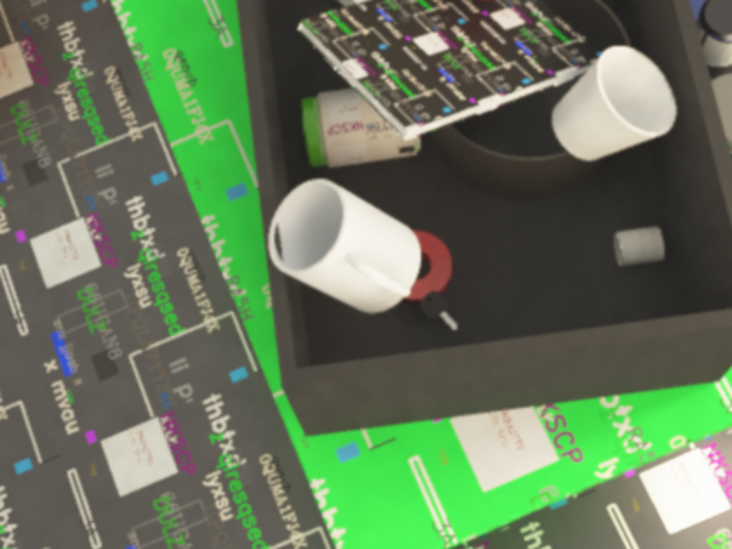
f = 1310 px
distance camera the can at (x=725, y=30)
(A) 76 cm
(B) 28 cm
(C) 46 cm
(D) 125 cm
(D) 125 cm
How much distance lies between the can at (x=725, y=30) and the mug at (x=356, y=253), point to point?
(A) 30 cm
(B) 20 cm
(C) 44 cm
(C) 44 cm
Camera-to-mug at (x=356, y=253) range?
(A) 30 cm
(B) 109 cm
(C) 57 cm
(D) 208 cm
(B) 109 cm
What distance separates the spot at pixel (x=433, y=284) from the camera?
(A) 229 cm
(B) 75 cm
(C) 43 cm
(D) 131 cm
(D) 131 cm
